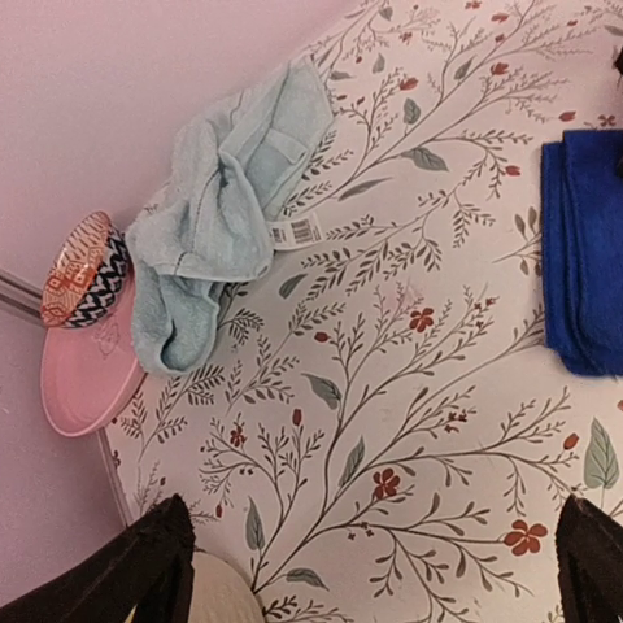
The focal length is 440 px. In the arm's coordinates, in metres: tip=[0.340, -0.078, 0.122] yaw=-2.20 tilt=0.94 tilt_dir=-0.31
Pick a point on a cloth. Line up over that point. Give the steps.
Cloth: at (240, 156)
Going straight down, the gripper lands at: (477, 508)
Offset right in the image ≈ -0.158 m
Offset up in the image ≈ 0.257 m
Image right, in the arm's axes = (cos(yaw), sin(yaw)) = (cos(-2.20), sin(-2.20)) = (-0.589, -0.808)
Image up, in the arm's axes = (-sin(yaw), cos(yaw)) = (0.808, -0.589)
Move = offset right · image right + offset up · image up = -0.158 · (-0.589, -0.808) + 0.257 · (0.808, -0.589) = (0.301, -0.024) m
Goal = tip + move = (0.340, -0.078) + (0.301, -0.024) = (0.641, -0.102) m
Distance to move = √(0.301² + (-0.024)²) = 0.302 m
Lined up already (within 0.02 m)? 0.302 ≥ 0.02, so no
